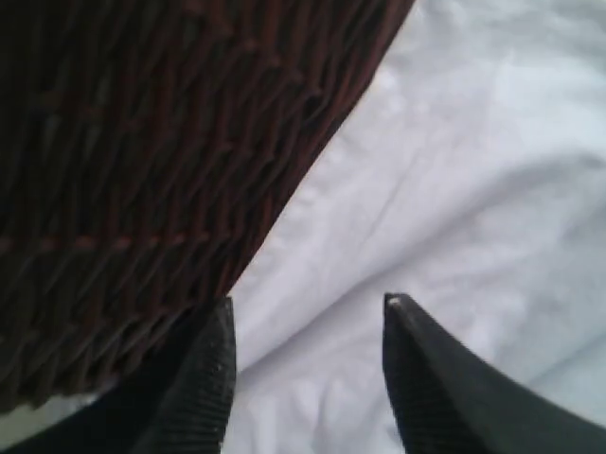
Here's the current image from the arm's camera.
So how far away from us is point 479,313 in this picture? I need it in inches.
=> 7.8
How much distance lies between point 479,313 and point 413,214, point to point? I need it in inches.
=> 2.0
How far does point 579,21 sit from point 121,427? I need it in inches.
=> 8.4
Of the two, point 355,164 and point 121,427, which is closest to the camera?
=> point 121,427
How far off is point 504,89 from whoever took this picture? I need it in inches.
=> 7.8
